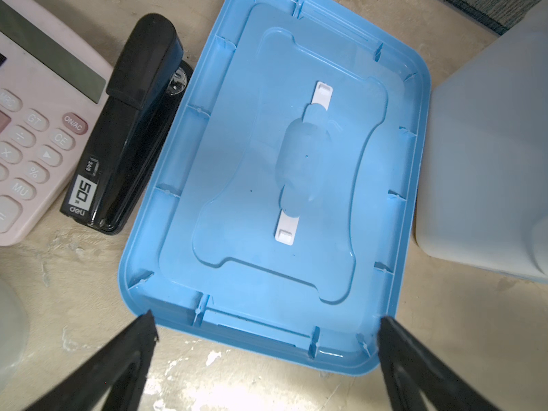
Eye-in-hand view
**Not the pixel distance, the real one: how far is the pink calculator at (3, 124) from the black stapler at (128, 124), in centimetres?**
9.3 centimetres.

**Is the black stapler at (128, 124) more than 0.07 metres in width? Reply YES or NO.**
NO.

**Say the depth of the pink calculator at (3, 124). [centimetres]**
16.3 centimetres.

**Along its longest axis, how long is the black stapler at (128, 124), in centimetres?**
14.4 centimetres.

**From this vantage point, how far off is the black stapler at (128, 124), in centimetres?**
15.8 centimetres.

